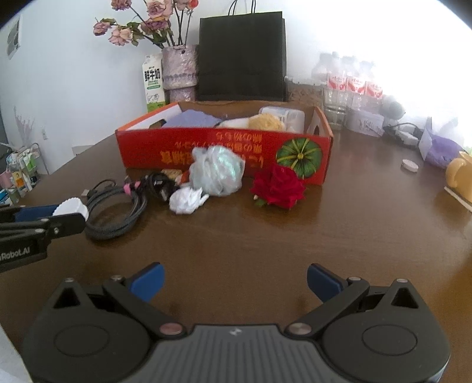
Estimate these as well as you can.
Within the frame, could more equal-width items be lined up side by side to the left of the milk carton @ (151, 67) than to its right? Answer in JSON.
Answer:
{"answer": "no"}
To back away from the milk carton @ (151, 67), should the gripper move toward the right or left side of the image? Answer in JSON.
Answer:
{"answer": "right"}
